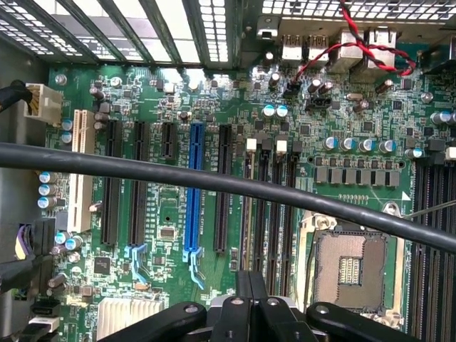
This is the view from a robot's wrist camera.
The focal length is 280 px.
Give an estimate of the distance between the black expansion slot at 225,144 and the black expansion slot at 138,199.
approx. 75 mm
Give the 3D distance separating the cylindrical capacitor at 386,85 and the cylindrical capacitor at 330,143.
approx. 55 mm
